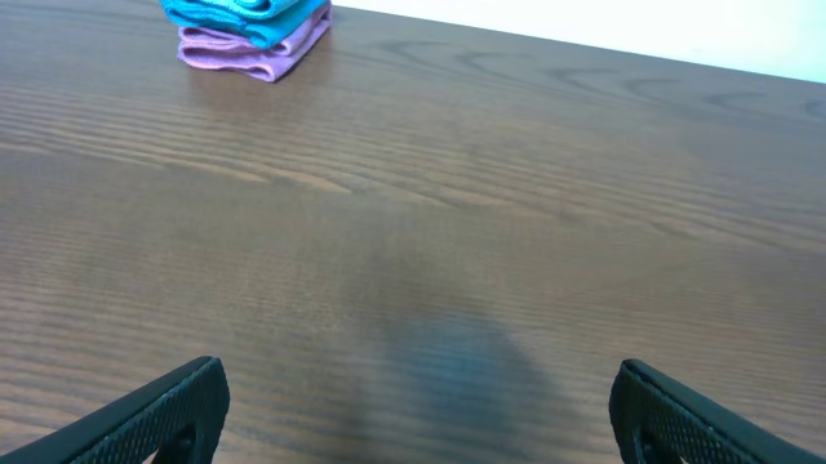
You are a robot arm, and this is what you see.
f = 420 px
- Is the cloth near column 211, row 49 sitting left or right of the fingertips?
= left
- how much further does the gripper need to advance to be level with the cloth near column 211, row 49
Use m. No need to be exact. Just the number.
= 0.35
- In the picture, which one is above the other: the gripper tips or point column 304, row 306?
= point column 304, row 306
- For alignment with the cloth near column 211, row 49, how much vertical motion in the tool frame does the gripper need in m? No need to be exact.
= up: 0.06
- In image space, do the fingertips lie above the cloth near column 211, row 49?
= no
